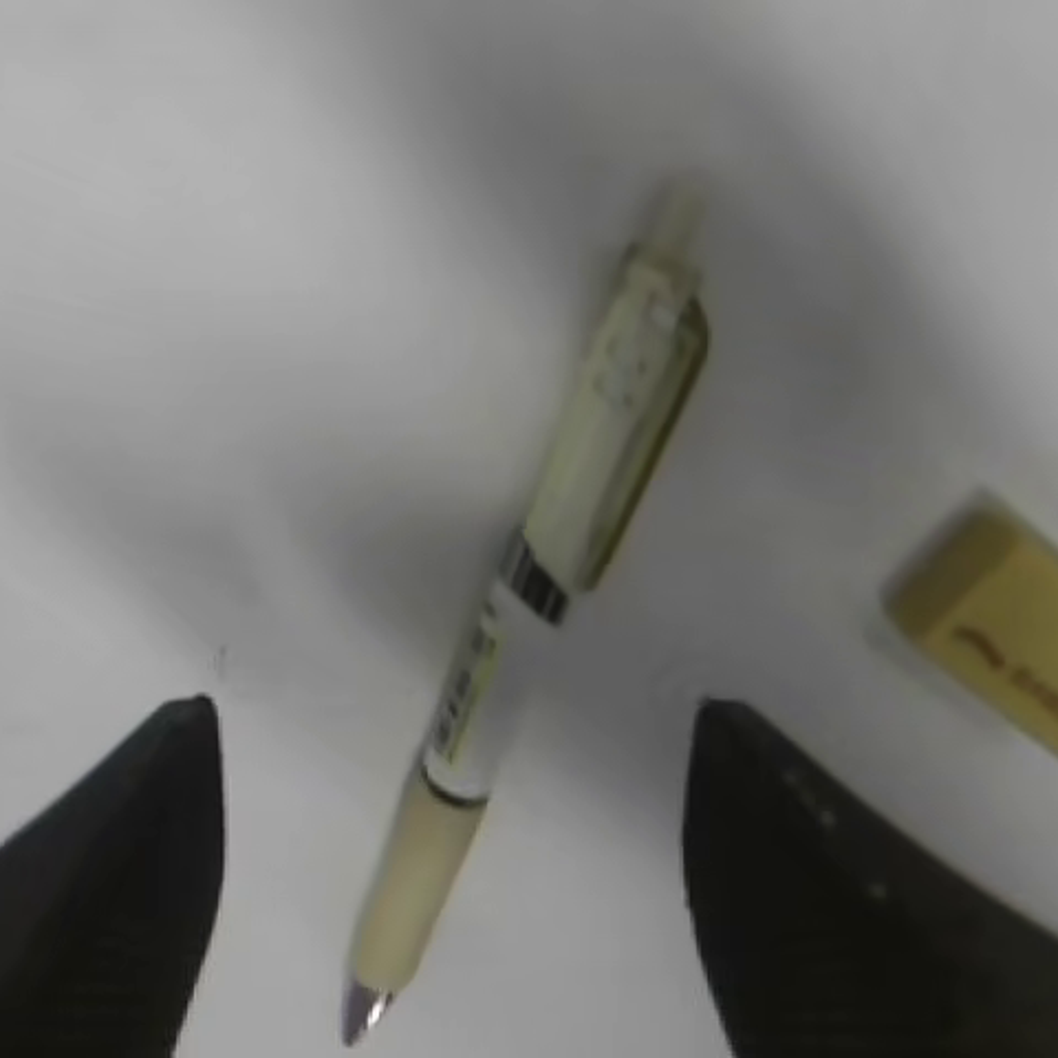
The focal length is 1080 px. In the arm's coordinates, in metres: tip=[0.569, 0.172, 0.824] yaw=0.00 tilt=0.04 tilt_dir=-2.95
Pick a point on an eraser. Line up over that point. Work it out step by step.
Eraser: at (1017, 655)
Spot straight below the gripper: (461, 600)
Error right in the image ≈ 0.080 m
Error up in the image ≈ -0.003 m
Image right, in the arm's axes = (cos(yaw), sin(yaw)) = (cos(0.00), sin(0.00)) = (1.000, 0.000)
Image up, in the arm's axes = (-sin(yaw), cos(yaw)) = (0.000, 1.000)
Move = error right * image right + error up * image up = 0.080 * (1.000, 0.000) + (-0.003) * (0.000, 1.000) = (0.080, -0.003) m
Target = tip + move = (0.569, 0.172) + (0.080, -0.003) = (0.649, 0.169) m
Distance to move = sqrt(0.080^2 + (-0.003)^2) = 0.080 m
Already lined up (within 0.02 m)? 0.080 >= 0.02, so no
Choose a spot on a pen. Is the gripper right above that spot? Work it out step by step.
Pen: at (549, 587)
Spot straight below the gripper: (461, 600)
Error right in the image ≈ 0.013 m
Error up in the image ≈ 0.006 m
Image right, in the arm's axes = (cos(yaw), sin(yaw)) = (cos(0.00), sin(0.00)) = (1.000, 0.000)
Image up, in the arm's axes = (-sin(yaw), cos(yaw)) = (0.000, 1.000)
Move = error right * image right + error up * image up = 0.013 * (1.000, 0.000) + 0.006 * (0.000, 1.000) = (0.013, 0.006) m
Target = tip + move = (0.569, 0.172) + (0.013, 0.006) = (0.582, 0.178) m
Distance to move = sqrt(0.013^2 + 0.006^2) = 0.014 m
Lined up (within 0.02 m)? 0.014 < 0.02, so yes
